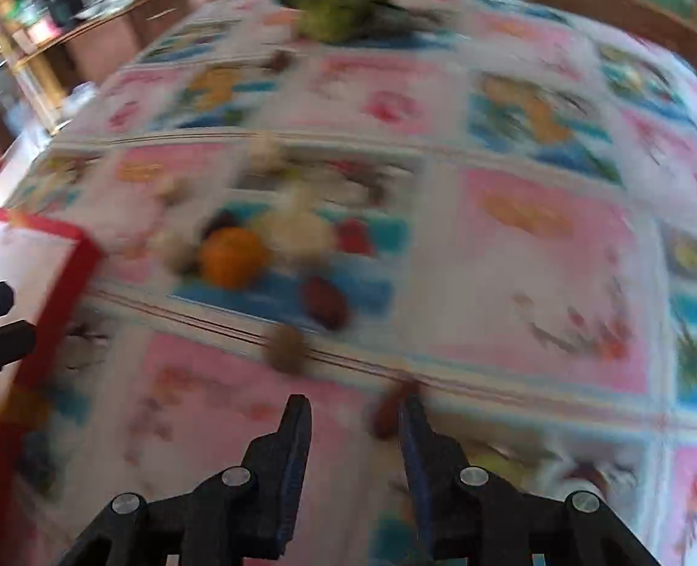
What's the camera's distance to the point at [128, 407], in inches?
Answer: 6.6 in.
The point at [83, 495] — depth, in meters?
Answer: 0.142 m.
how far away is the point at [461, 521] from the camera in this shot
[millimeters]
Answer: 61 mm.
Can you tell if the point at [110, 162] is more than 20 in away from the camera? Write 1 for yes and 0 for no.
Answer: 0
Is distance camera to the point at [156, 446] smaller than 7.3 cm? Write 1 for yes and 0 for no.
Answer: 0
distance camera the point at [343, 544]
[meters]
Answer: 0.128 m.
